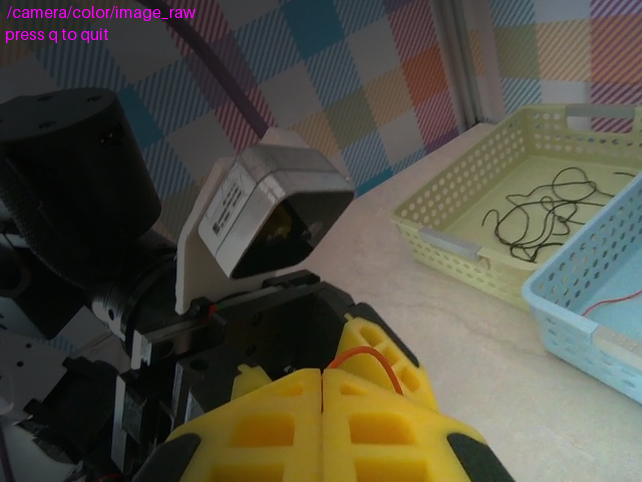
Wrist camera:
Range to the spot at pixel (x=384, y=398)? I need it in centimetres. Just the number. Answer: 7.4
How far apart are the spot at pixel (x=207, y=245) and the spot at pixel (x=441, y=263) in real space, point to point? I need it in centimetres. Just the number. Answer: 39.6
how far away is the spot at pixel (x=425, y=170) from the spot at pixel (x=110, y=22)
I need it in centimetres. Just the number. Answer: 54.4
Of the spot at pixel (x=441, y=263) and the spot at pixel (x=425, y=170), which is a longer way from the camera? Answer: spot at pixel (x=425, y=170)
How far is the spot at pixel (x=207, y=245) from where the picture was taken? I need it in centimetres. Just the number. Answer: 13.2
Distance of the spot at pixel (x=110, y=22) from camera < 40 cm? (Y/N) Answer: N.
